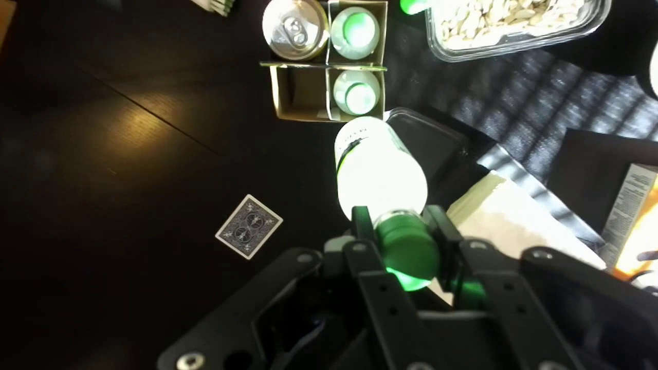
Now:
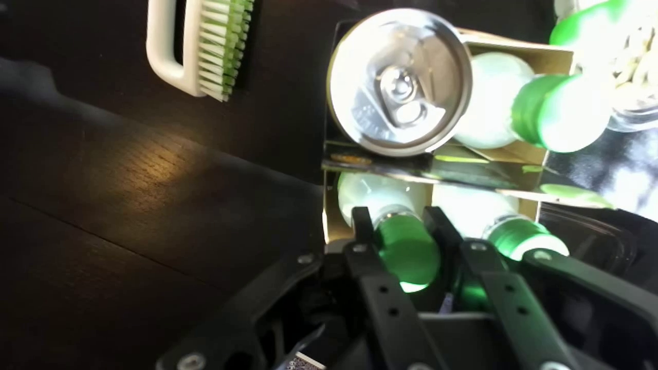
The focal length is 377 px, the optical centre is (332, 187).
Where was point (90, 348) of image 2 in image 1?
[117, 180]
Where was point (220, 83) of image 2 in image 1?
[223, 3]
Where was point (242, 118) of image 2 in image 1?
[237, 31]
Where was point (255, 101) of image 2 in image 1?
[246, 21]
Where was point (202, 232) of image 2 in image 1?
[203, 105]
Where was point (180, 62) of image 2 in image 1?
out of view
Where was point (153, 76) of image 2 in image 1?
out of view
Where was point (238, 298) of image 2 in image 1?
on the gripper
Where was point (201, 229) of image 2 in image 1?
[202, 103]
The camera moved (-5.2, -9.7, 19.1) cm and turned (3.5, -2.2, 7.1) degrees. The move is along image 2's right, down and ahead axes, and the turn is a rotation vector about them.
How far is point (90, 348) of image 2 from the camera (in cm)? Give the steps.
Same point in image 1: (117, 180)
Lens distortion: small
Corrected for the turn = (117, 180) rotated by (-3.5, 2.2, -7.1) degrees = (137, 228)
Shift in y = 228 − 348 = -120 px
Pixels from centre = 228 − 187 = 41 px
Depth = (focal length × move down − pixels from centre × move ahead) / shift = (377 × (-9.7) − 41 × 19.1) / (-120) = (-3656.9 − 783.1) / (-120) = -4440 / (-120) = 37.0 cm
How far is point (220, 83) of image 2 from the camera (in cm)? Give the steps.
Same point in image 1: (223, 3)
Lens distortion: small
Corrected for the turn = (223, 3) rotated by (-3.5, 2.2, -7.1) degrees = (221, 46)
Shift in y = 46 − 83 = -37 px
Pixels from centre = 46 − 187 = -141 px
Depth = (focal length × move down − pixels from centre × move ahead) / shift = (377 × (-9.7) − (-141) × 19.1) / (-37) = (-3656.9 − (-2693.1)) / (-37) = -963.8 / (-37) = 26.0 cm
